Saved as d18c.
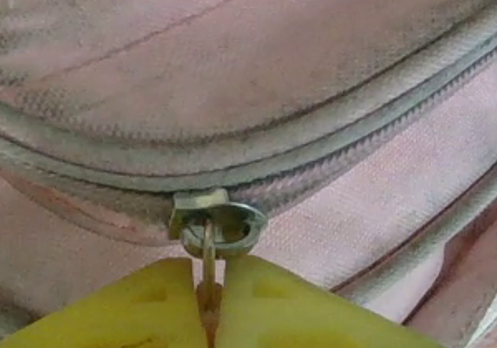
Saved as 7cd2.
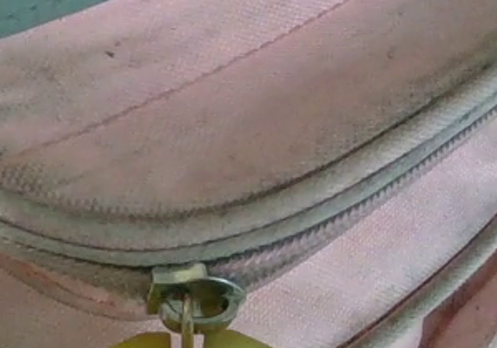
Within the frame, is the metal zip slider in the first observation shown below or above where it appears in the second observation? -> above
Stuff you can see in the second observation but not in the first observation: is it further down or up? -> up
